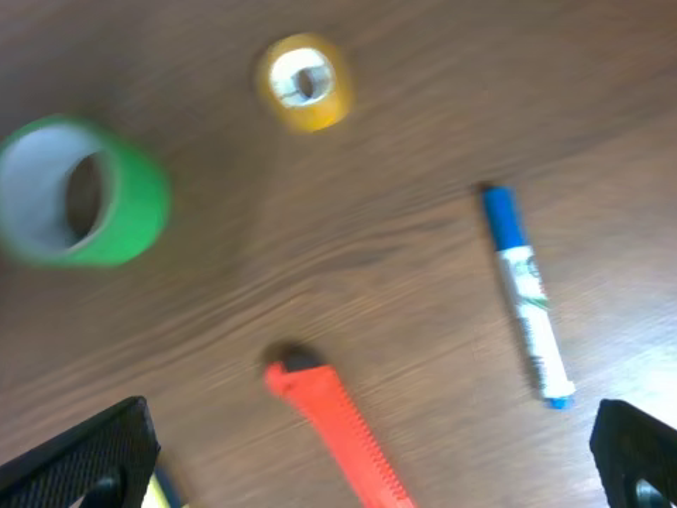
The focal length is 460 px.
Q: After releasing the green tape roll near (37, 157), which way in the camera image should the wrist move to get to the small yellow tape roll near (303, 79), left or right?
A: right
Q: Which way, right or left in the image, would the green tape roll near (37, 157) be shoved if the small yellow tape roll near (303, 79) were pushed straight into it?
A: left
